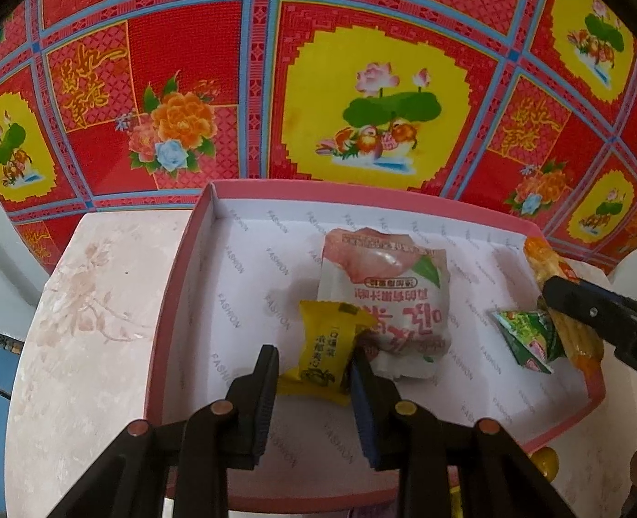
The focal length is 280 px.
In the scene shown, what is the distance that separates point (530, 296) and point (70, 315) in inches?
13.44

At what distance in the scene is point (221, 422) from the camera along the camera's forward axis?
6.6cm

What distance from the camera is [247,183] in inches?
6.69

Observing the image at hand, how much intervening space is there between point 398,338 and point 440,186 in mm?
129

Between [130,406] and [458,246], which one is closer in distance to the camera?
[130,406]

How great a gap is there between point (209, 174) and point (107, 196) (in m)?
0.092

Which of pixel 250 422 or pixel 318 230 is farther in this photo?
pixel 318 230

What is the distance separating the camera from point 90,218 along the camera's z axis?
17.4 cm

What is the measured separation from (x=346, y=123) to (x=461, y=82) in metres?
0.078

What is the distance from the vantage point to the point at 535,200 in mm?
197

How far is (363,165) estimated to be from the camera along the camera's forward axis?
7.06 inches

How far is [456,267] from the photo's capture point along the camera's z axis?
19.3 cm

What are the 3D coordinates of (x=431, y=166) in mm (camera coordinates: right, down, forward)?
(80, -66, 179)

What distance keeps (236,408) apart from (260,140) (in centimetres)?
14.8

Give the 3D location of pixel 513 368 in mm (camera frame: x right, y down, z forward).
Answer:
(132, 70, 145)

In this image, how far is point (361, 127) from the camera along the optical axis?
15.7cm

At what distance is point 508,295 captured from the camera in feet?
0.604

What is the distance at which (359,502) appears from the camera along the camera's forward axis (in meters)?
0.073

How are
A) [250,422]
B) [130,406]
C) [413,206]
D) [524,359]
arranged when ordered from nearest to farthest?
[250,422] → [130,406] → [524,359] → [413,206]

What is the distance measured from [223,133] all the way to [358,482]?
202 mm

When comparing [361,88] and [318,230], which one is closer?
[361,88]

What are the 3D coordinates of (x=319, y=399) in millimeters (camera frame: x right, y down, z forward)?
(1, 66, 122)

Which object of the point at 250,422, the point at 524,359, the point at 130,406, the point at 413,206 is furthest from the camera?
the point at 413,206
